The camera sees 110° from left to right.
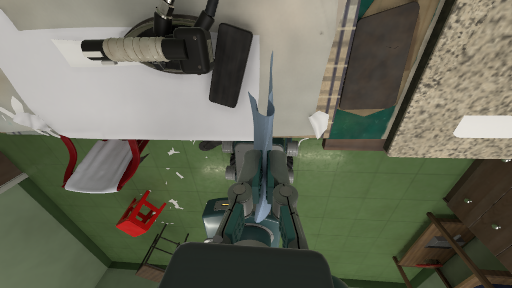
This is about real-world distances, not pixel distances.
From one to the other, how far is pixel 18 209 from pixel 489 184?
4.132m

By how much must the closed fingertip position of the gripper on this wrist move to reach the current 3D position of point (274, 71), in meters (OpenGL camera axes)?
(0.036, 0.179, -0.285)

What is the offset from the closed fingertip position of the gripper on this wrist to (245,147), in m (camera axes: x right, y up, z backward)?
(-0.060, -0.002, -0.807)

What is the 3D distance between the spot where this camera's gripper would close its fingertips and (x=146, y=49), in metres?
0.291

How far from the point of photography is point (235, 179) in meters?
1.162

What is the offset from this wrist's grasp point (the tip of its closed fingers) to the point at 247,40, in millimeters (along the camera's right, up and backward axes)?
(-22, 216, -230)

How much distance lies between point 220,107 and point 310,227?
200.0cm

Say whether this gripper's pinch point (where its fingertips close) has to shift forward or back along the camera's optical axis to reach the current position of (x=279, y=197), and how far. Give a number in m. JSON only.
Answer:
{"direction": "back", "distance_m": 0.031}

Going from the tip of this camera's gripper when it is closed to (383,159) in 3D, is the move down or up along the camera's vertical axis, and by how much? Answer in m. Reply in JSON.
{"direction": "down", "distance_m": 0.108}

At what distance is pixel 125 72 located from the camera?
0.431 meters

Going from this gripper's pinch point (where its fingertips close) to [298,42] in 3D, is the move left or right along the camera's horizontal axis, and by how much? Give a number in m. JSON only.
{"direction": "right", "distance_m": 0.081}

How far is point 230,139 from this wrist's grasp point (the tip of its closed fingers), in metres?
0.405

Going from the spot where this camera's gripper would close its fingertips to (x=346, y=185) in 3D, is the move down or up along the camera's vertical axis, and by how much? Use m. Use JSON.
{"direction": "down", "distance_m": 0.359}

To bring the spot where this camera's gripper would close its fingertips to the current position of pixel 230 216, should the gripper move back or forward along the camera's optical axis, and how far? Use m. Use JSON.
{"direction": "back", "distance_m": 0.037}

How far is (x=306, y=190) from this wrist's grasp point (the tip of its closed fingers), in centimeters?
171.1

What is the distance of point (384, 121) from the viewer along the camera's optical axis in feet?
1.676

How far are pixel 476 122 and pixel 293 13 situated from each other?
1.775 feet

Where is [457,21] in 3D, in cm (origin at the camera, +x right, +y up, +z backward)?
(39.5, 24.0, -35.4)

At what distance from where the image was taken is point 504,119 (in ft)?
1.480

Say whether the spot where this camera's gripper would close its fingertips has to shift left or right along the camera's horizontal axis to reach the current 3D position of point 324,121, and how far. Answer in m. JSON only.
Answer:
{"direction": "right", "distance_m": 0.169}
